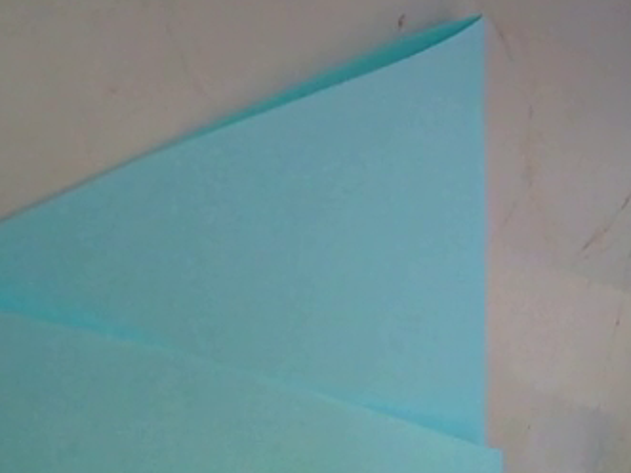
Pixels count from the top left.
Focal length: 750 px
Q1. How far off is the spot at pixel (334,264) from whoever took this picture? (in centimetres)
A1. The spot at pixel (334,264) sits about 8.2 centimetres away.

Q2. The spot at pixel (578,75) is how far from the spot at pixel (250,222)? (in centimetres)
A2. About 7.9 centimetres apart.

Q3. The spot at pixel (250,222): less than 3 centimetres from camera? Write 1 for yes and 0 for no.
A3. 0

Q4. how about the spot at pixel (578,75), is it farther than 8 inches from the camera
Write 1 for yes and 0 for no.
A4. 0

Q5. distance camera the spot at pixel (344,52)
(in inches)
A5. That's 3.0 inches.

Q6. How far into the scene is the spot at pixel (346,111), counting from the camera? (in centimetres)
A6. About 7.8 centimetres from the camera.

